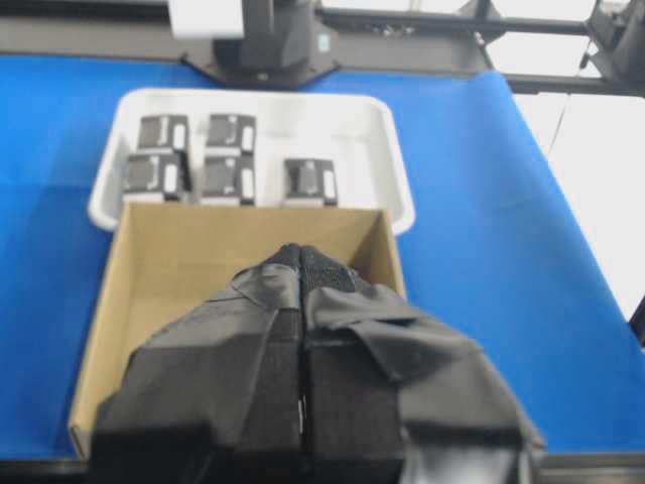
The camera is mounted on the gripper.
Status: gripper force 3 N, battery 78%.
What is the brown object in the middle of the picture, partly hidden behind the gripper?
An open cardboard box.
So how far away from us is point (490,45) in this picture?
approximately 39.5 inches
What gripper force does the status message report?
The reported gripper force is 3 N.
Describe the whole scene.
A black gripper reaches in from the bottom over an open cardboard box on a blue surface. Behind the box is a white tray holding several small dark packages with white labels. Metal framing and bright areas are visible along the top and right side.
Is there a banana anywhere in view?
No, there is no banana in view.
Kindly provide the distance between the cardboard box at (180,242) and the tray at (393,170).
approximately 9.3 inches
